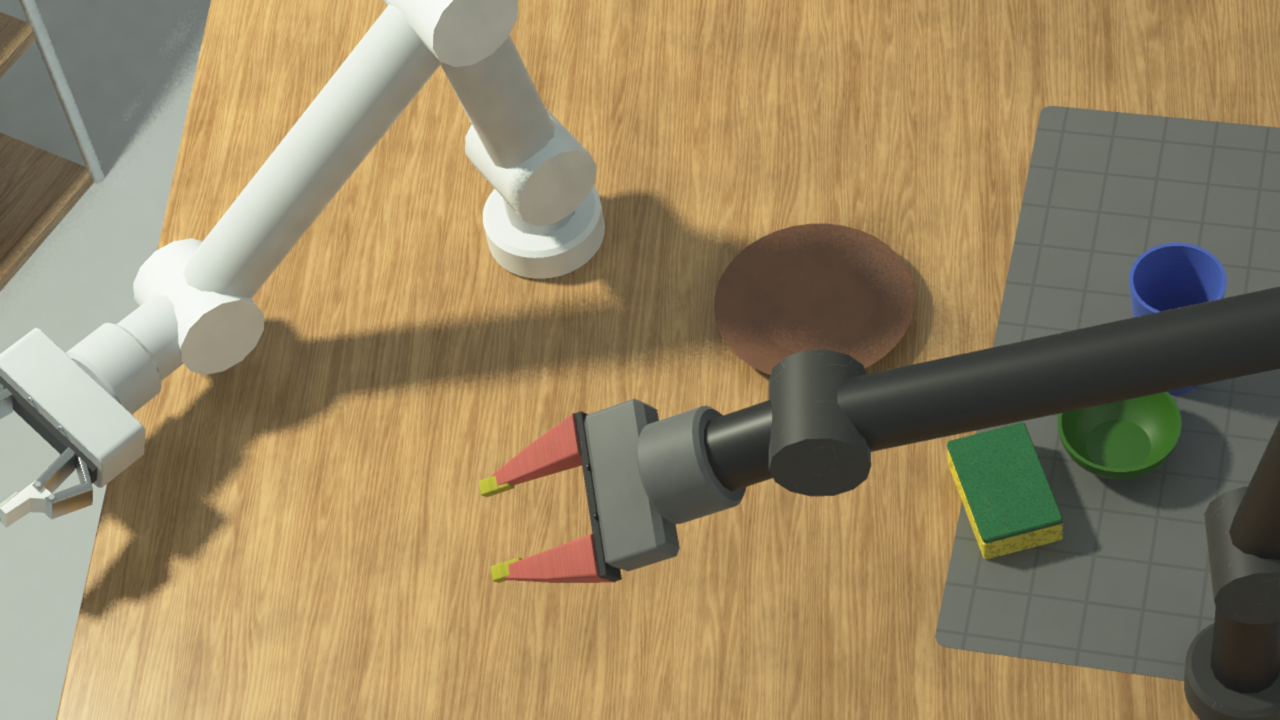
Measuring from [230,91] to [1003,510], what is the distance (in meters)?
0.821

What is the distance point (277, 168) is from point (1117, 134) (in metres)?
0.700

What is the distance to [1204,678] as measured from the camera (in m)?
1.999

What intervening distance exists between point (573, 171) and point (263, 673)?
0.467 meters

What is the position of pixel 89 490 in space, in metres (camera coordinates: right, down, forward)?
(-0.417, 0.099, 2.149)

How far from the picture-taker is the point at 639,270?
2328 millimetres

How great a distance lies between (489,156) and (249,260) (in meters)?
0.210

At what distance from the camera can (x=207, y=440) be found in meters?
2.271

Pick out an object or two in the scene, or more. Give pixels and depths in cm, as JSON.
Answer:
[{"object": "bowl", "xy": [1122, 436], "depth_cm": 216.9}]

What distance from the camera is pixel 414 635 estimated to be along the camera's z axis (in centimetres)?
213.7

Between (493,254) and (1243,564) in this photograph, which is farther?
(493,254)

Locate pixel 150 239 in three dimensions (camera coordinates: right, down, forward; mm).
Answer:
(-635, -156, 3685)

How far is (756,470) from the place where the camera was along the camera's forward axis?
178.8 centimetres

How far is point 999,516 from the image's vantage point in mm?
2109

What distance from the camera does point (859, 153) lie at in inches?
93.64

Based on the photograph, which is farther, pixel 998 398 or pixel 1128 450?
pixel 1128 450

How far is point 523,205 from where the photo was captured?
7.389 ft

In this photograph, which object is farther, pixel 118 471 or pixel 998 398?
pixel 118 471
